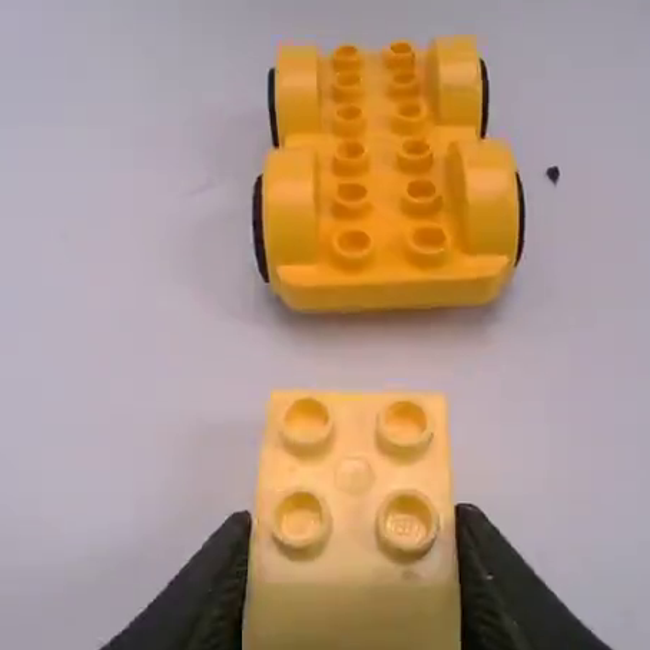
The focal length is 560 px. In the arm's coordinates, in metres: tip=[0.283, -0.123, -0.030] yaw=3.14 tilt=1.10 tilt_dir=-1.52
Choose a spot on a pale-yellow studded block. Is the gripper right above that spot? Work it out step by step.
Pale-yellow studded block: pixel (354, 589)
Where the gripper would land: (354, 540)
Offset right in the image: about 0.000 m
Offset up in the image: about -0.010 m
Image right, in the arm's axes = (cos(yaw), sin(yaw)) = (cos(3.14), sin(3.14)) = (-1.000, 0.002)
Image up, in the arm's axes = (-sin(yaw), cos(yaw)) = (-0.002, -1.000)
Move = offset right * image right + offset up * image up = 0.000 * (-1.000, 0.002) + (-0.010) * (-0.002, -1.000) = (0.000, 0.010) m
Goal = tip + move = (0.283, -0.123) + (0.000, 0.010) = (0.283, -0.113) m
Length of the move = sqrt(0.000^2 + 0.010^2) = 0.010 m
Lined up (within 0.02 m)? 0.010 < 0.02, so yes
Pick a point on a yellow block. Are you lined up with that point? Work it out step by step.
Yellow block: pixel (391, 209)
Where the gripper would land: (354, 540)
Offset right in the image: about 0.010 m
Offset up in the image: about 0.074 m
Image right, in the arm's axes = (cos(yaw), sin(yaw)) = (cos(3.14), sin(3.14)) = (-1.000, 0.002)
Image up, in the arm's axes = (-sin(yaw), cos(yaw)) = (-0.002, -1.000)
Move = offset right * image right + offset up * image up = 0.010 * (-1.000, 0.002) + 0.074 * (-0.002, -1.000) = (-0.010, -0.074) m
Goal = tip + move = (0.283, -0.123) + (-0.010, -0.074) = (0.273, -0.197) m
Length of the move = sqrt((-0.010)^2 + (-0.074)^2) = 0.075 m
Lined up (within 0.02 m)? 0.075 >= 0.02, so no
